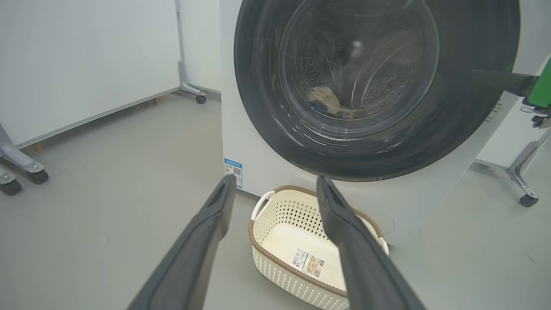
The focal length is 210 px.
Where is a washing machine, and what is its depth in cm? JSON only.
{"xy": [360, 106], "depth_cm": 50.0}
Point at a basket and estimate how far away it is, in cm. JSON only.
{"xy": [295, 253], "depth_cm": 57.1}
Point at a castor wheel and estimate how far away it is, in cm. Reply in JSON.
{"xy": [39, 177], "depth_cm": 69.1}
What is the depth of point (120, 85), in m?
1.078
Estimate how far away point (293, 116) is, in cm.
51.5
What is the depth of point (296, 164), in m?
0.523
